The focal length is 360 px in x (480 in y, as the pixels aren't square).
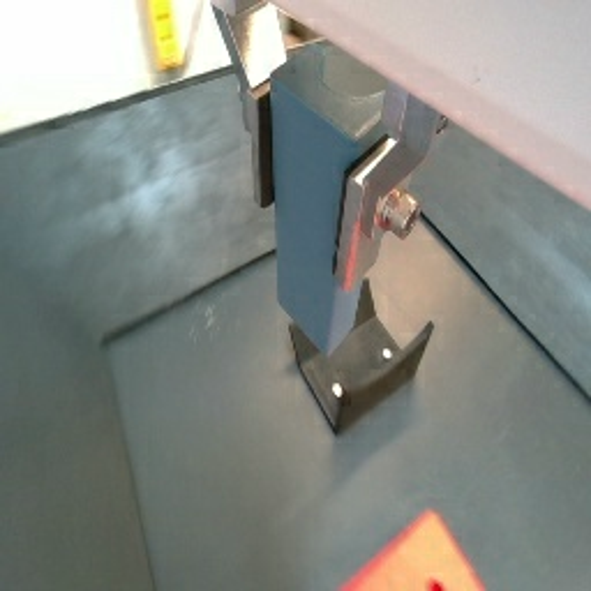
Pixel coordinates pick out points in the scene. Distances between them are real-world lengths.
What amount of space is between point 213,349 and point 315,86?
1.217ft

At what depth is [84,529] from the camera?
0.304 meters

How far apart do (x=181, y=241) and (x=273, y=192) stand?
1.199 feet

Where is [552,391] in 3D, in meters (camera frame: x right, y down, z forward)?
(0.323, 0.085, 0.437)

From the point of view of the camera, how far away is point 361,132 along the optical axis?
0.106m

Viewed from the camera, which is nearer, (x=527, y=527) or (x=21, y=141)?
(x=527, y=527)

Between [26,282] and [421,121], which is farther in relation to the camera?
[26,282]

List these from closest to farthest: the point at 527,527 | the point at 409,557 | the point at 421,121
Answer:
the point at 421,121 < the point at 409,557 < the point at 527,527

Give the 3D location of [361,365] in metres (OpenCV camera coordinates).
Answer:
(0.089, 0.062, 0.443)

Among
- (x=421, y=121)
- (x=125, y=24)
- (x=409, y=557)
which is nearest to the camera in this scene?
(x=421, y=121)

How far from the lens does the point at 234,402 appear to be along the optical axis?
1.384 ft

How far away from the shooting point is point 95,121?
45.2cm

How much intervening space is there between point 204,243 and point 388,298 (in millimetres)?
263

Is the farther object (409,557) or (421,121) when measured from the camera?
(409,557)

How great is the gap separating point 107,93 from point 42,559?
64.6 centimetres

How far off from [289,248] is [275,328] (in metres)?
0.319

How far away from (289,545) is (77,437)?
22.1 centimetres

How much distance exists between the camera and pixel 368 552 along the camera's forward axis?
34.5 centimetres

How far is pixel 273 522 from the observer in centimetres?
35.8

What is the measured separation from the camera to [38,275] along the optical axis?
1.389 feet

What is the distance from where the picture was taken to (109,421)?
0.390 m

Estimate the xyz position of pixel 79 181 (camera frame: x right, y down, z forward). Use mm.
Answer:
(-259, -109, 444)

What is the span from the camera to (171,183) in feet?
1.586
